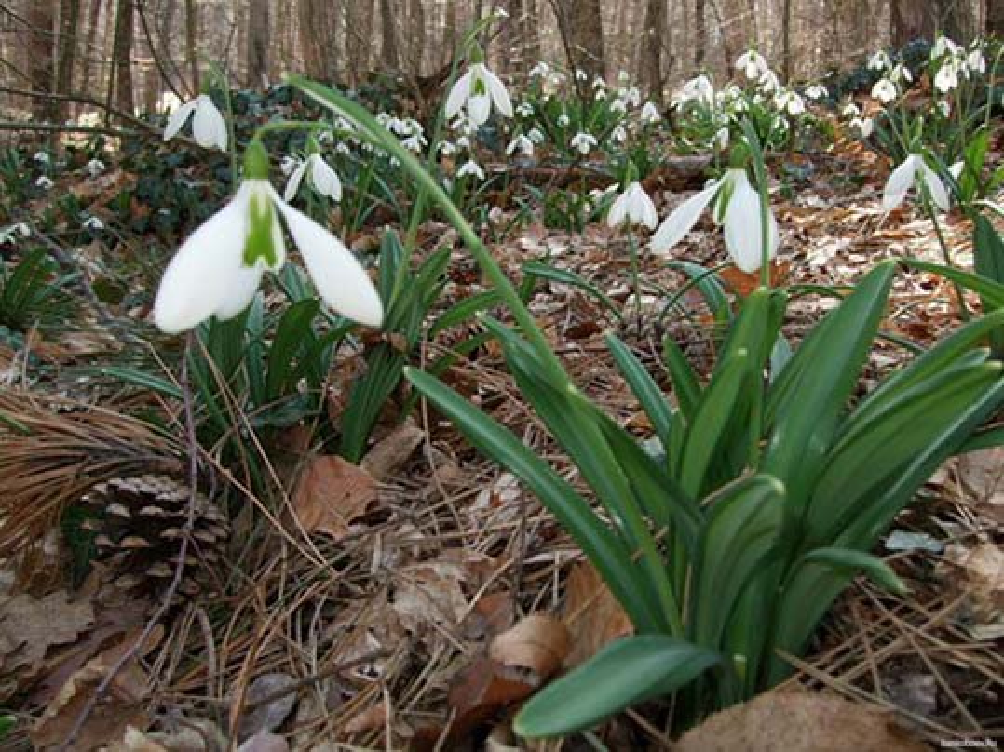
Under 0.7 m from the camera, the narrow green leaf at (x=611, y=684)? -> yep
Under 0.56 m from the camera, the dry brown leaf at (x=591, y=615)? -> yep
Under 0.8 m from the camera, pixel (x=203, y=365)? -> yep
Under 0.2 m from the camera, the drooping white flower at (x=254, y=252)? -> nope
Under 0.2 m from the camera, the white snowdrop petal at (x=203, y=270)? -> nope
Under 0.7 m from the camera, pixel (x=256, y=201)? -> yep
